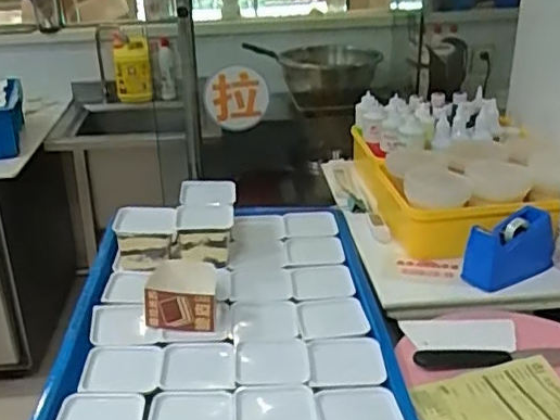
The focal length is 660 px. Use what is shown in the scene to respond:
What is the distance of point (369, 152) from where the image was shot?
1.325 m

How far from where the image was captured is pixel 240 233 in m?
1.143

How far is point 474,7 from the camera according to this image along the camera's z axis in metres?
2.437

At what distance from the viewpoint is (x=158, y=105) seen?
284.9cm

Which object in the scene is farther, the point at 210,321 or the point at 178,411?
the point at 210,321

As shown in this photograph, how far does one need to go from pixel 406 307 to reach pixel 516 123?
1.889 feet

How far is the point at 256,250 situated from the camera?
1.085m

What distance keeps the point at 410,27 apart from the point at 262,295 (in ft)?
5.451

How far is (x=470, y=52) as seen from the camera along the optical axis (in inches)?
99.49

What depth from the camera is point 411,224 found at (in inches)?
42.02

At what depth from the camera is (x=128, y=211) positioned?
1.031 meters

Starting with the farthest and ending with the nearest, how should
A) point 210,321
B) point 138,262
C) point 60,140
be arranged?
point 60,140, point 138,262, point 210,321

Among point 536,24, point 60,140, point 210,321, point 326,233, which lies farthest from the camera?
point 60,140

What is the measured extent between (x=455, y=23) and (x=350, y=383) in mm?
1972

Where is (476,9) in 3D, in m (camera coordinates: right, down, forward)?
(0.704, -0.720, 2.445)

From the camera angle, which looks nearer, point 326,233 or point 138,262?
point 138,262

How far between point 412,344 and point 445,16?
1836 mm

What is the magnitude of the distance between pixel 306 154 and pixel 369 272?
1.499 meters

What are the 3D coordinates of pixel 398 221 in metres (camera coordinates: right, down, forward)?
(0.197, 0.020, 1.120)

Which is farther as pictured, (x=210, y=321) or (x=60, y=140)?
(x=60, y=140)

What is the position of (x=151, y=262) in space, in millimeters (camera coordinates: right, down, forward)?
(-192, 78, 980)

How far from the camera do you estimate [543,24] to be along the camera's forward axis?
1.266 meters

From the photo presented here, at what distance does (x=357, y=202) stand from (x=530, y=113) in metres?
0.396
